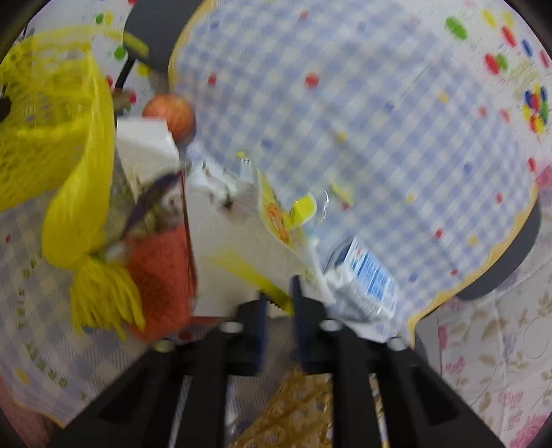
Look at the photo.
nearer of point (x=268, y=65) and point (x=263, y=396) = Point (x=263, y=396).
Euclidean distance point (x=300, y=49) to the woven basket seen at (x=292, y=418) = 368 mm.
additional distance point (x=424, y=149) beyond point (x=379, y=68) = 29 mm.
Distance (point (x=268, y=65), point (x=263, y=396)) = 330 mm.
the woven basket seen at (x=292, y=418) depth value = 131 mm.
direct distance point (x=424, y=149)–point (x=267, y=72) = 205 mm.
